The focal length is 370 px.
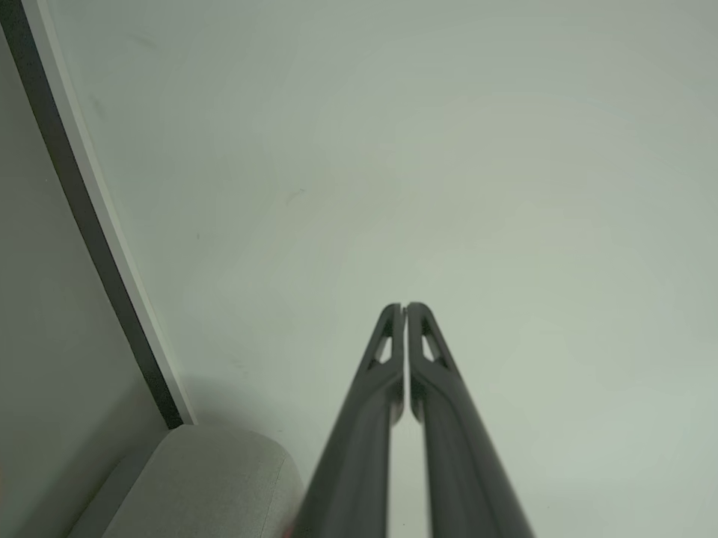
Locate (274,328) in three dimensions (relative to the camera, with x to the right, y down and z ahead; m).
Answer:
(-0.158, 0.114, 0.707)

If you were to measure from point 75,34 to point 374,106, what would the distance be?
41.0 centimetres

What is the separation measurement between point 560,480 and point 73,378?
3.539 ft

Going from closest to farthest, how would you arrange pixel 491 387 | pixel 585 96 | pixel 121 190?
1. pixel 585 96
2. pixel 121 190
3. pixel 491 387

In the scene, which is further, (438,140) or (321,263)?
(321,263)

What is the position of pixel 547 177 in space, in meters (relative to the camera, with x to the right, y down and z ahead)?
(0.289, -0.142, 0.539)

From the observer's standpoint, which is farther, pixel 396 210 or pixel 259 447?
pixel 259 447

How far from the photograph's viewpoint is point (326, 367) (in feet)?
2.436

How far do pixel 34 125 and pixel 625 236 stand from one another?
0.930 m

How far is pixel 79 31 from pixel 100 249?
1.071ft

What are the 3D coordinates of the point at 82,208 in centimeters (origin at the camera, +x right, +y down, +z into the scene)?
(-44.4, -9.8, 62.3)

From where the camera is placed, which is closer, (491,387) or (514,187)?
(514,187)

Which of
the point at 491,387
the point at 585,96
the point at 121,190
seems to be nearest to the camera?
the point at 585,96

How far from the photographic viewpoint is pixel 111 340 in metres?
0.707

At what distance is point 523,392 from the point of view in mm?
735

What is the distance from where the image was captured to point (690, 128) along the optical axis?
0.484 m

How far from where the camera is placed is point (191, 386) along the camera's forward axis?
800mm

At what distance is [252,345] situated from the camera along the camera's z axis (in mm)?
733

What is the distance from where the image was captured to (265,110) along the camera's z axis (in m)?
0.534

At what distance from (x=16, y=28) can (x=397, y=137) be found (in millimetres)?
531

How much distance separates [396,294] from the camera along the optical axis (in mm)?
648

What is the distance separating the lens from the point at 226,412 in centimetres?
82.9

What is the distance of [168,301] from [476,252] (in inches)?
22.22
